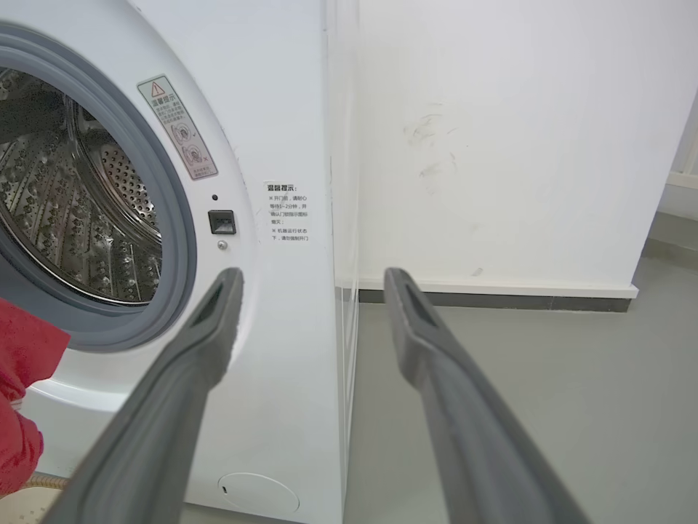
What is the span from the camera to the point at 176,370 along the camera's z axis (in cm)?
7.1

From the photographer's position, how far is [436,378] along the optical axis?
3.15 inches

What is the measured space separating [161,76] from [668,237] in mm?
1540

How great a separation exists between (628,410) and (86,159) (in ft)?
3.911

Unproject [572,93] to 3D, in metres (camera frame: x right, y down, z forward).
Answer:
(0.457, -0.346, 0.770)

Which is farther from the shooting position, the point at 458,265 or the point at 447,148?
the point at 458,265

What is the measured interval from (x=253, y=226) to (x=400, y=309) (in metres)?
0.223

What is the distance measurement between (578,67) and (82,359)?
1.002 metres

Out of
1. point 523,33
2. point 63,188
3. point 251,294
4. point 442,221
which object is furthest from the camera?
point 442,221

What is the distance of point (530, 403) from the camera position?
736 millimetres

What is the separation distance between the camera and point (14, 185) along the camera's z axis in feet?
1.730

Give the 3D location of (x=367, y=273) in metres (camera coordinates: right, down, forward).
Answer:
(0.048, 0.030, 0.998)

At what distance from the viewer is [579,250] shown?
918mm

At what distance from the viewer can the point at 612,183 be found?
84.4cm

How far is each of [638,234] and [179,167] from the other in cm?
101.7

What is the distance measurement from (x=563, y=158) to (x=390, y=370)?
1.975ft

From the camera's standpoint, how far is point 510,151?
0.832 metres

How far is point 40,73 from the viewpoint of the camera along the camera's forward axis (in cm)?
25.2

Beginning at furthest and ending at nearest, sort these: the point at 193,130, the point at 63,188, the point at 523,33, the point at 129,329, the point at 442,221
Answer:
1. the point at 442,221
2. the point at 523,33
3. the point at 63,188
4. the point at 129,329
5. the point at 193,130

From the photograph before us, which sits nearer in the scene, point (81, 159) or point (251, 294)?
point (251, 294)

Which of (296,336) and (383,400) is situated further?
(383,400)

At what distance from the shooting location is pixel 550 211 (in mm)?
881

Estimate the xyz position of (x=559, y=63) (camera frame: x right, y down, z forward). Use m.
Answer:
(0.420, -0.398, 0.747)
